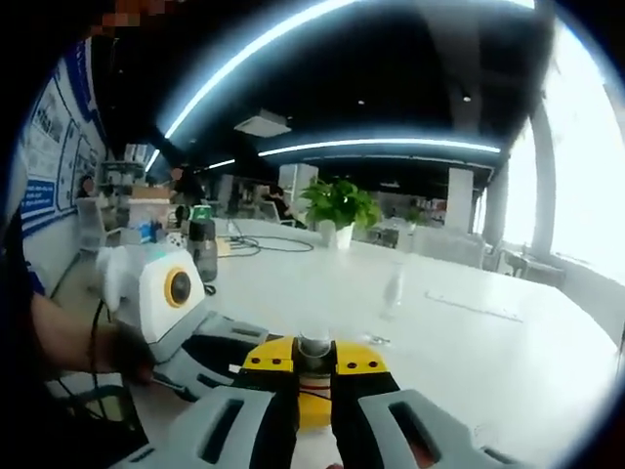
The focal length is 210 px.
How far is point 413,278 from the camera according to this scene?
2.060 feet

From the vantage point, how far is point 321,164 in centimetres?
544.1

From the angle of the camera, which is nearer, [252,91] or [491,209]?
[252,91]

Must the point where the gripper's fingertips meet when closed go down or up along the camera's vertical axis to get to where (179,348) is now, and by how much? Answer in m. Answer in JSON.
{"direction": "down", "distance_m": 0.022}

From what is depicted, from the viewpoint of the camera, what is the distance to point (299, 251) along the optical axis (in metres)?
0.853

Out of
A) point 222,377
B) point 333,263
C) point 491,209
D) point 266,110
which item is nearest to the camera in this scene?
point 222,377

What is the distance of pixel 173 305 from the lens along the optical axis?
10.7 centimetres

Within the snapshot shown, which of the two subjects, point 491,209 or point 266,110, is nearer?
point 266,110

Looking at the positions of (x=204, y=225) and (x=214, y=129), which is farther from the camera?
(x=214, y=129)

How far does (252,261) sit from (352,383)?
60.4 cm

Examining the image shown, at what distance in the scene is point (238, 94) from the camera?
8.295ft

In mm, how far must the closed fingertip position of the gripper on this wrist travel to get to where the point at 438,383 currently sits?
189

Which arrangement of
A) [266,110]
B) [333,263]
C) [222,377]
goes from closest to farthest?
[222,377], [333,263], [266,110]

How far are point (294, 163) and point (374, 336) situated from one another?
5.706 metres

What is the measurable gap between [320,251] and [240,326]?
74.6 centimetres

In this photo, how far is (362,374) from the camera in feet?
0.233

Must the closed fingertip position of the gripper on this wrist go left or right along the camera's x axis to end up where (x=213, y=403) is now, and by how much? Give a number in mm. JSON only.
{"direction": "left", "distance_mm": 47}

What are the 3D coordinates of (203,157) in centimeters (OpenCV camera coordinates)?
(-336.8, -237.4, 483.5)

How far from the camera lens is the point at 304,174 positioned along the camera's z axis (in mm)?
5485

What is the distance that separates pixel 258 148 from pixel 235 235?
461.7cm

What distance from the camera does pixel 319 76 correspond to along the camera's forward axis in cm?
215.2

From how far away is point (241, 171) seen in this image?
5204mm

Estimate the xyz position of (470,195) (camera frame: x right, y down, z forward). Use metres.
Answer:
(3.764, -1.161, 4.213)

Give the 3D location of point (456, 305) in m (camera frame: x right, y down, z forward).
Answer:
(0.340, 0.162, 0.429)

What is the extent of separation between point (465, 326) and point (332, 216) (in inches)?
26.47

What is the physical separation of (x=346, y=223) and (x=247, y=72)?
278.1cm

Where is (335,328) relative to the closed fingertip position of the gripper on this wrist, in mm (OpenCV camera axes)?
(10, 86, 186)
